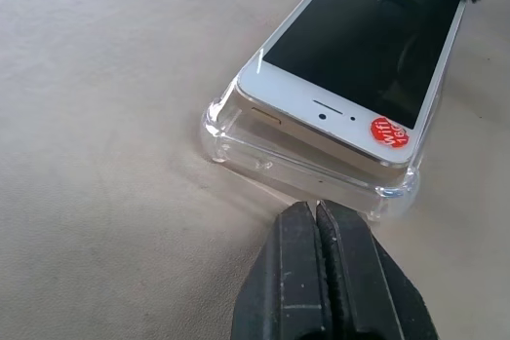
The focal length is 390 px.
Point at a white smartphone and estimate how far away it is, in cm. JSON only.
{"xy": [347, 76], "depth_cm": 12.3}
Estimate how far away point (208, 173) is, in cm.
11.0
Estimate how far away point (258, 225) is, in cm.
10.4
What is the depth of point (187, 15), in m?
0.15
